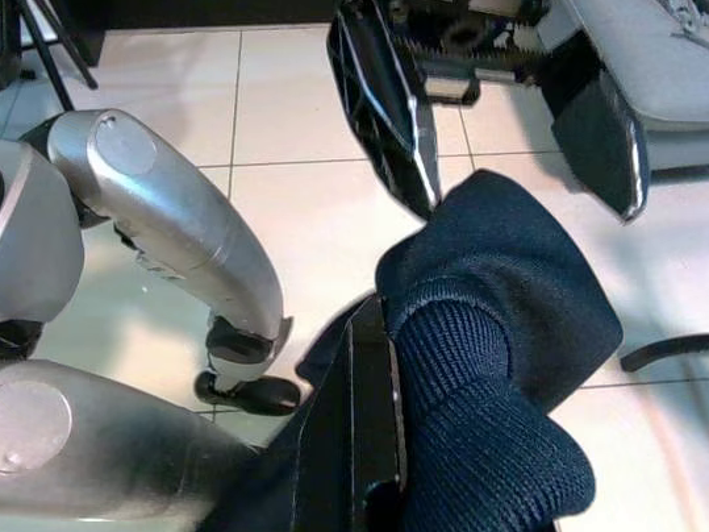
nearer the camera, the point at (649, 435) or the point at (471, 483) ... The point at (471, 483).
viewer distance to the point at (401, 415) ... 7.6 cm.
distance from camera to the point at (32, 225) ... 30.6 cm.
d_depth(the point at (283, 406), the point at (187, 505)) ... 46.4 cm.
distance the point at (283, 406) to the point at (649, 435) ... 60.4 cm.
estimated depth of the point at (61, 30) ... 107.1 cm.
